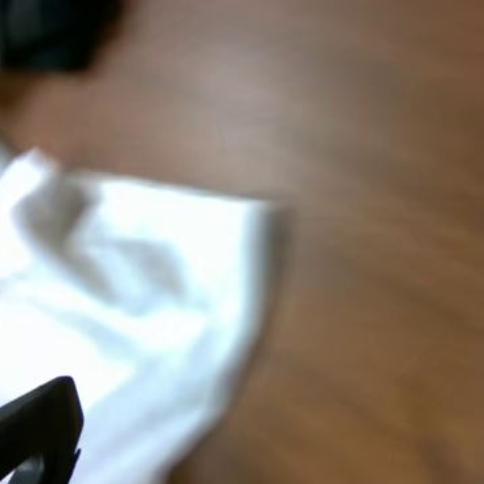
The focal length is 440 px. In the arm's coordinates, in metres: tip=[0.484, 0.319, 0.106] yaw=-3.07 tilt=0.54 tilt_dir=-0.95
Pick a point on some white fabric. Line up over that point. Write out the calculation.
White fabric: at (79, 274)
Going straight down, the gripper lands at: (372, 322)
Offset right in the picture ≈ -0.175 m
Offset up in the picture ≈ 0.019 m
Picture right, in the arm's axes = (cos(yaw), sin(yaw)) = (cos(-3.07), sin(-3.07)) = (-0.997, -0.072)
Picture up, in the arm's axes = (-sin(yaw), cos(yaw)) = (0.072, -0.997)
Move = offset right × picture right + offset up × picture up = -0.175 × (-0.997, -0.072) + 0.019 × (0.072, -0.997) = (0.176, -0.006) m
Goal = tip + move = (0.484, 0.319) + (0.176, -0.006) = (0.660, 0.313) m
Distance to move = √(0.176² + (-0.006)²) = 0.176 m
Lined up before the move (within 0.02 m)? 0.176 ≥ 0.02, so no
